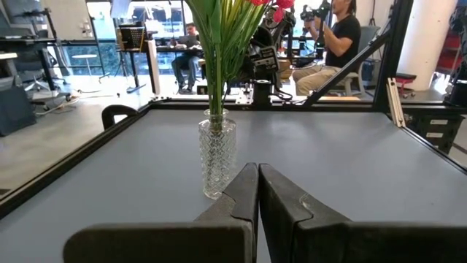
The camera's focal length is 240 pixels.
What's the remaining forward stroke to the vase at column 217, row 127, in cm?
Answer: About 21.9 centimetres.
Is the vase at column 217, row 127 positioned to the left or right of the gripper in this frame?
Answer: Going by the photo, left.
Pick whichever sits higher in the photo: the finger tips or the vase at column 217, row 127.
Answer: In the photo, the vase at column 217, row 127 appears higher than the finger tips.
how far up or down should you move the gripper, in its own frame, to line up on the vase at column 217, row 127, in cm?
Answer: It's 5.0 centimetres down.
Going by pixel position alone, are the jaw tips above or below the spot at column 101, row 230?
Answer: The jaw tips appear above the spot at column 101, row 230 in the picture.
